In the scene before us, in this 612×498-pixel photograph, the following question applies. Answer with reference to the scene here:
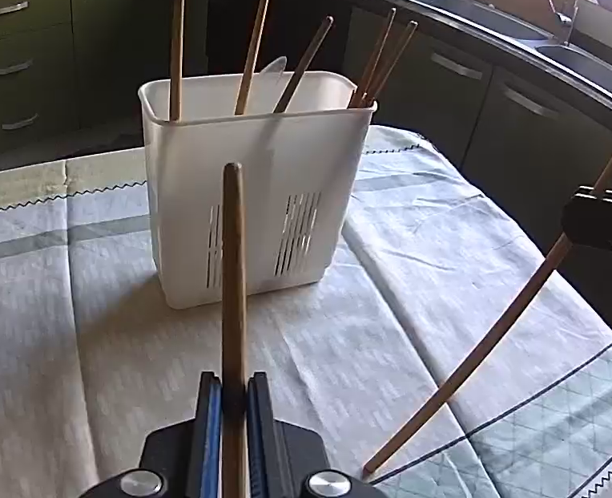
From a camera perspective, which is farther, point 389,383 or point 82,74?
point 82,74

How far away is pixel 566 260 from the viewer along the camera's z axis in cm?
92.9

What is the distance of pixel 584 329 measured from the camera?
0.418 m

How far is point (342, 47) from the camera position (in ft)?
3.883

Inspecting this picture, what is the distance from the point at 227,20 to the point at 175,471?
1594 mm

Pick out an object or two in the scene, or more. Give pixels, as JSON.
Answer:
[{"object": "white holder", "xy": [254, 191]}]

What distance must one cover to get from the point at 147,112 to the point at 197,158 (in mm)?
39

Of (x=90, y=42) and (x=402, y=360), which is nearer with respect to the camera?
(x=402, y=360)

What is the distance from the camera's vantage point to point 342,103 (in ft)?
1.116

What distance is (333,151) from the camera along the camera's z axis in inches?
12.27

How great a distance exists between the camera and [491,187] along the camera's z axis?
1.020 meters

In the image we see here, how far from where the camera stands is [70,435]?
0.263 meters

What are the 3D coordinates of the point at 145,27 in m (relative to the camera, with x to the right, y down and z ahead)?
(-0.580, -0.847, 1.664)

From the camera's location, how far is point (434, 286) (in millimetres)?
424

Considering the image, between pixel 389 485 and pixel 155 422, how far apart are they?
152mm

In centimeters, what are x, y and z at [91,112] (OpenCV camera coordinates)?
(-81.7, -54.1, 173.9)

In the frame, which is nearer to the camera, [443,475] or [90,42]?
[443,475]

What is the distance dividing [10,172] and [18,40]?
126.2 centimetres
